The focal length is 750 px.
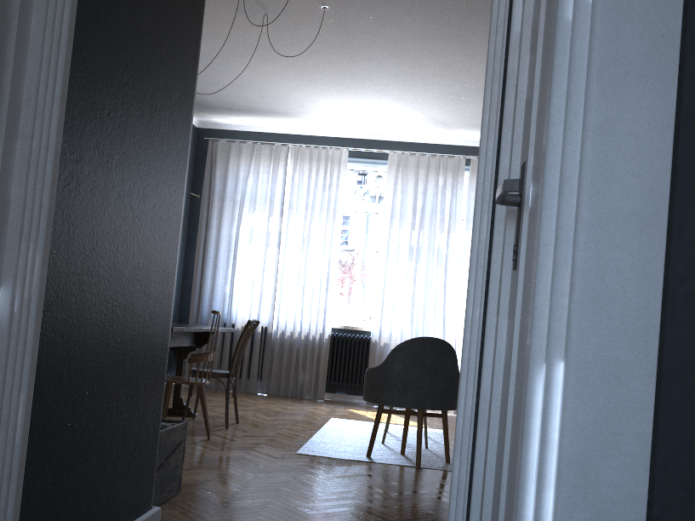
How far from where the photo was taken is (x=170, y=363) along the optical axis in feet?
27.8

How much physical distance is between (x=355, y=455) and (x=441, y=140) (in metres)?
4.57

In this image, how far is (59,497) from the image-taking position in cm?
204

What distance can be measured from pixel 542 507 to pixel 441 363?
4086 millimetres

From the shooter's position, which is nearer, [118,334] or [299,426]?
[118,334]

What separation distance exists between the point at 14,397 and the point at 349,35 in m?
4.57

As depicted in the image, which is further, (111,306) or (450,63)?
(450,63)

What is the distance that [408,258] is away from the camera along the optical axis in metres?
8.17

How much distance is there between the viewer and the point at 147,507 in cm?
275

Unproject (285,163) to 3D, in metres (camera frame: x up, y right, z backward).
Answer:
(1.08, -0.69, -8.43)

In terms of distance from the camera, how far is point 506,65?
5.37 ft

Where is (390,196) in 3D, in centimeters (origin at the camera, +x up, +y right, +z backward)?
(70, 47, -829)

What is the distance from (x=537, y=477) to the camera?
66 cm

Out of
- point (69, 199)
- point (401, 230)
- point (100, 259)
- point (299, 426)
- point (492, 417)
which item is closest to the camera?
point (492, 417)

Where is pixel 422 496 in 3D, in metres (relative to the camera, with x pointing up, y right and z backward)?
(-1.20, 0.38, -3.80)

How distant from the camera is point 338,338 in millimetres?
8252

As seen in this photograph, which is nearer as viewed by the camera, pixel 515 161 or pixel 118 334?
pixel 515 161

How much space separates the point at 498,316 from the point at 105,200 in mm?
1236

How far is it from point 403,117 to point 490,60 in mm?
6187

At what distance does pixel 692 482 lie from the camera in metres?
0.66

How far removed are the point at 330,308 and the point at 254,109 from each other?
226cm

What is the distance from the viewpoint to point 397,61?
20.3 ft

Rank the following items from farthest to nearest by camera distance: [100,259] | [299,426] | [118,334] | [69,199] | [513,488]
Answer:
1. [299,426]
2. [118,334]
3. [100,259]
4. [69,199]
5. [513,488]
